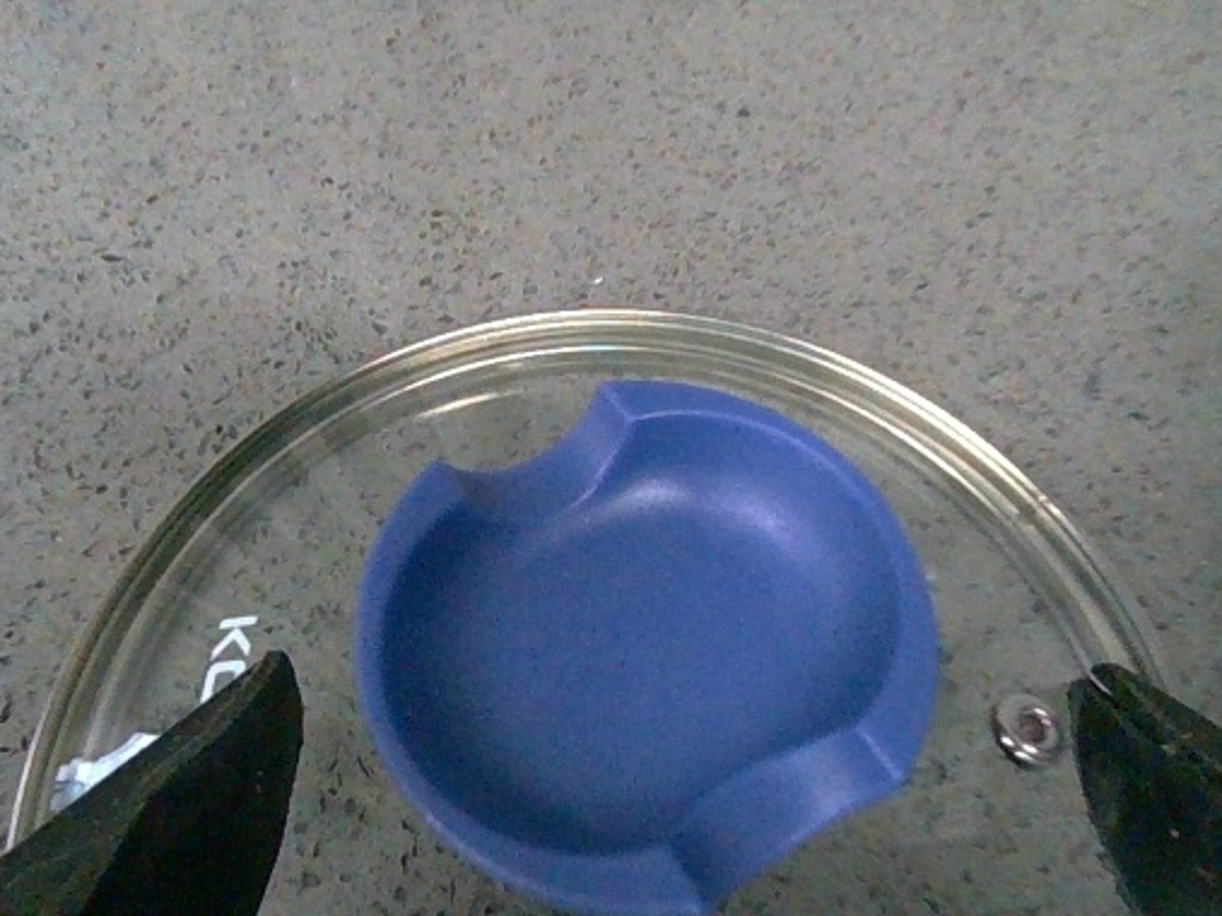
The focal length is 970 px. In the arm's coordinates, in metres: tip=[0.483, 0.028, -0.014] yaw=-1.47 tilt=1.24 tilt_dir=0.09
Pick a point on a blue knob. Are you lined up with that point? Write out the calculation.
Blue knob: pixel (649, 671)
Where the gripper would land if lowered straight down: (672, 694)
Error right in the picture ≈ -0.002 m
Error up in the picture ≈ 0.001 m
Picture right, in the arm's axes = (cos(yaw), sin(yaw)) = (cos(-1.47), sin(-1.47)) = (0.101, -0.995)
Picture up, in the arm's axes = (-sin(yaw), cos(yaw)) = (0.995, 0.101)
Move = error right × picture right + error up × picture up = -0.002 × (0.101, -0.995) + 0.001 × (0.995, 0.101) = (0.001, 0.002) m
Goal = tip + move = (0.483, 0.028) + (0.001, 0.002) = (0.484, 0.030) m
Length of the move = √(0.001² + 0.002²) = 0.002 m
Lined up (within 0.02 m)? 0.002 < 0.02, so yes
